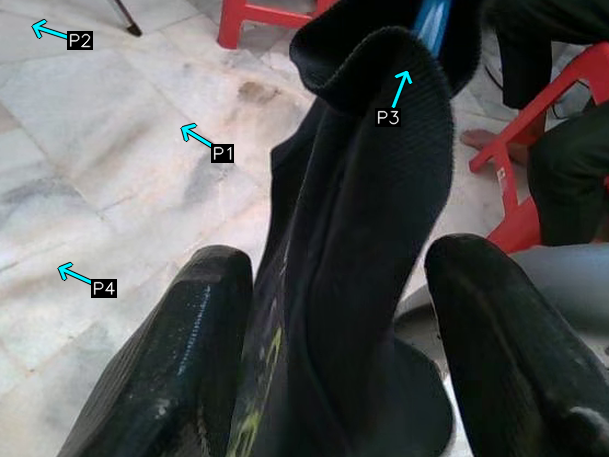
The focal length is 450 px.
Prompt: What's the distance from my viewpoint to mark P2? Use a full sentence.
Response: The camera depth at mark P2 is 120.0 centimetres.

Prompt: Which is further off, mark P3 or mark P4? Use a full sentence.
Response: Between mark P4 and mark P3, the one that lies farther from the camera is mark P4.

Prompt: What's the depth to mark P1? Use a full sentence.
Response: Seen from the camera, mark P1 lies at a depth of 110.6 centimetres.

